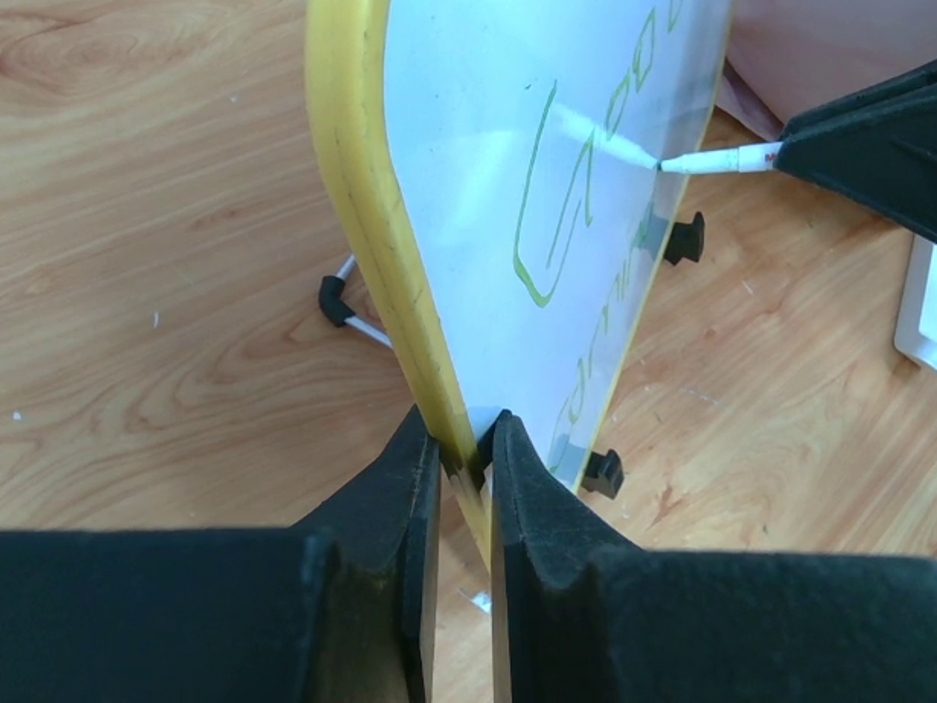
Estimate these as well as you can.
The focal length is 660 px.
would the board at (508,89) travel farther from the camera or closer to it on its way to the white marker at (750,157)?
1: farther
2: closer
1
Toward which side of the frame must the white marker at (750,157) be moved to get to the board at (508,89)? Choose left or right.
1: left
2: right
1
